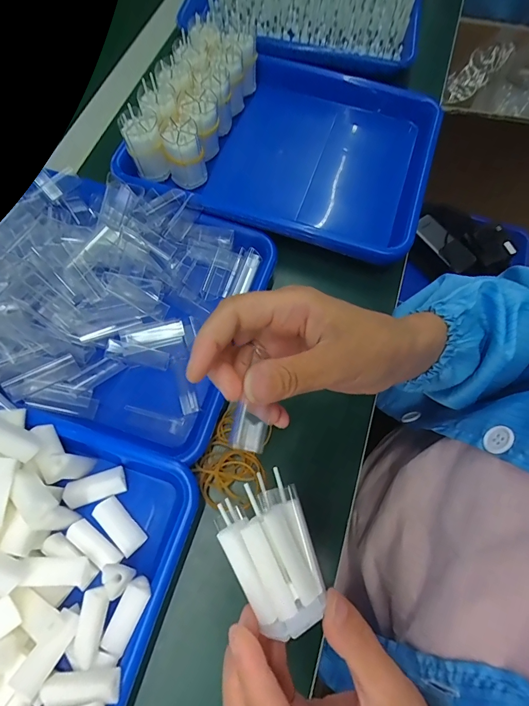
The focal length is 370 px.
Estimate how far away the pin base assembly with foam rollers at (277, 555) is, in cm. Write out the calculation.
Edge pixels: (244, 484), (304, 633)
True size ≈ 8.7 cm
Apparent size = √((304 - 244)² + (633 - 484)²) = 161 px
Depth = focal length × true size / apparent size = 370 × 8.7 / 161 = 20.0 cm
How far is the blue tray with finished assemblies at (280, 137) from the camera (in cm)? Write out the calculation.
Edge pixels: (143, 81), (421, 200)
True size ≈ 35.0 cm
Apparent size = √((421 - 143)² + (200 - 81)²) = 302 px
Depth = focal length × true size / apparent size = 370 × 35.0 / 302 = 42.9 cm
